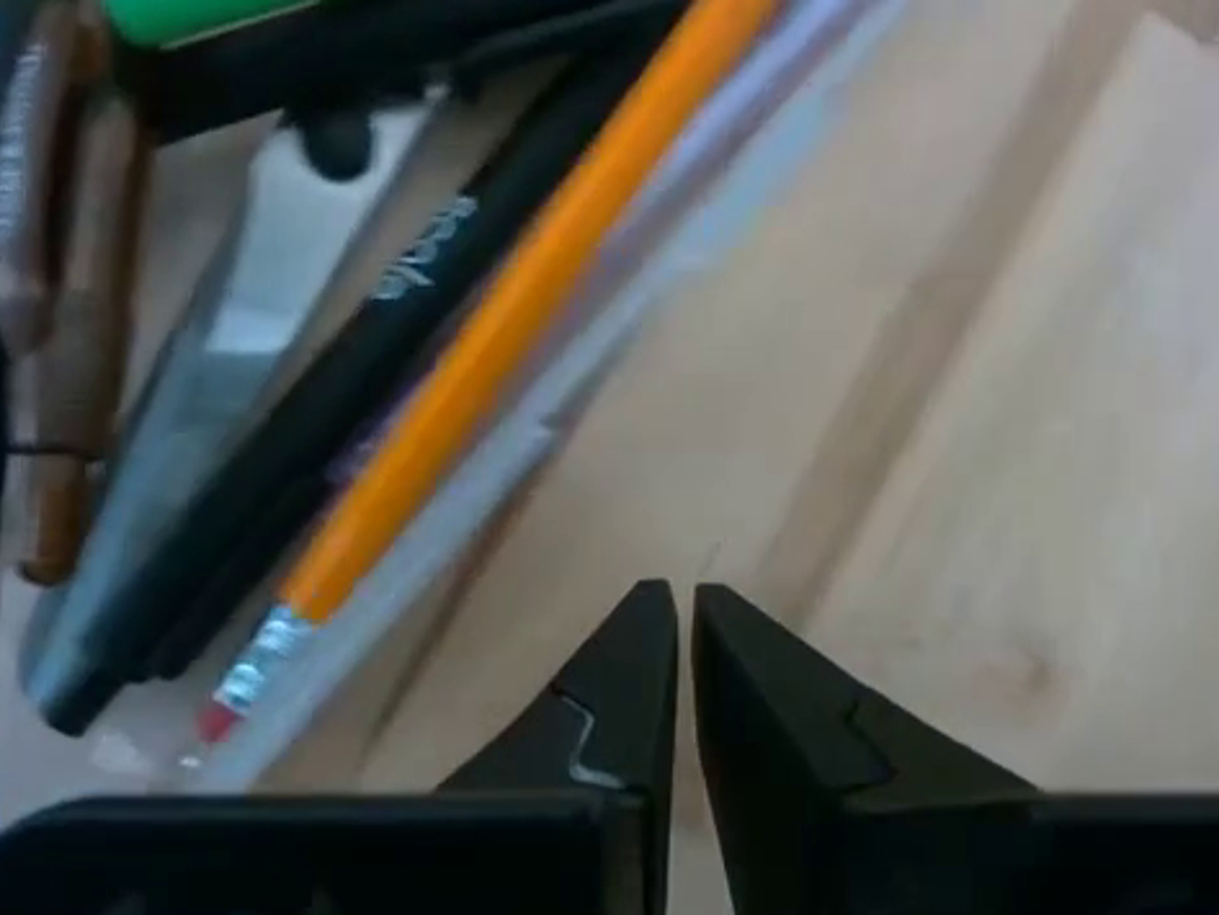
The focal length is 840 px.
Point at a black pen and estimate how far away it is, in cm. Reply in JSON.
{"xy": [346, 390], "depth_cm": 11.6}
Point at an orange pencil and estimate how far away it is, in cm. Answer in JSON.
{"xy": [454, 400], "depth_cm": 10.9}
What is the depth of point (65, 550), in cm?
10.2
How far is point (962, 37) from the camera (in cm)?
15.0
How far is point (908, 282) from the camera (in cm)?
14.3
